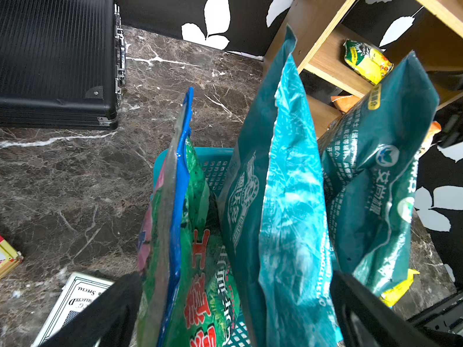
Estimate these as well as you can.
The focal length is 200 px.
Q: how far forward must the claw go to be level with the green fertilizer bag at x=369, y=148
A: Around 106 mm.
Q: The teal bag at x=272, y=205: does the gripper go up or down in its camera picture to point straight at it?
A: Up.
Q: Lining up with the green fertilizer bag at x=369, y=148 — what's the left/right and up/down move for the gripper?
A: Right by 121 mm / up by 24 mm.
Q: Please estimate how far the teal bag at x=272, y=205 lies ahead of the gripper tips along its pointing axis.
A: Around 33 mm.
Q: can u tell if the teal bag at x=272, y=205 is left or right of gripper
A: Right.
